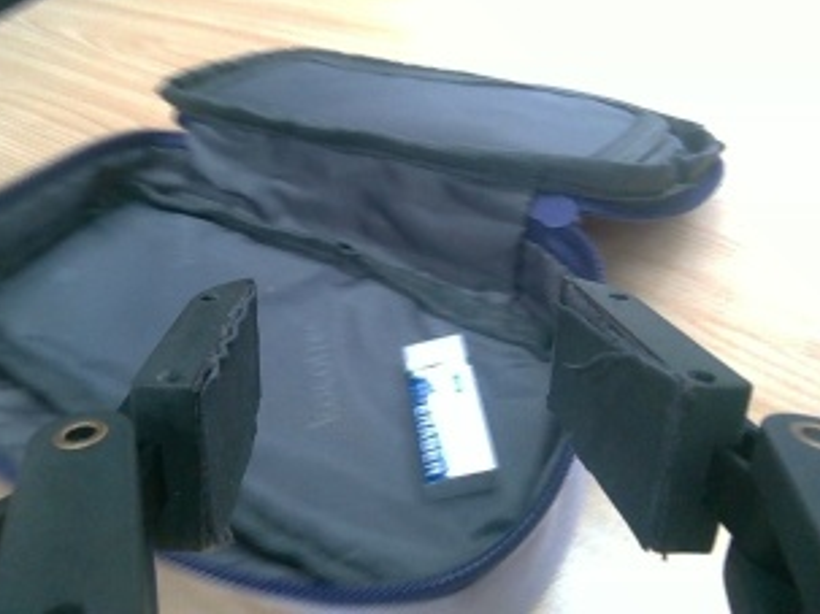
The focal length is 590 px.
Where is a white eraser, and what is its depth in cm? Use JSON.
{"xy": [447, 415], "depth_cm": 15.5}
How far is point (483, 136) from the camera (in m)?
0.189
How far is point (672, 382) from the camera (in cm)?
7.0
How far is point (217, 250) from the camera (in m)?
0.227
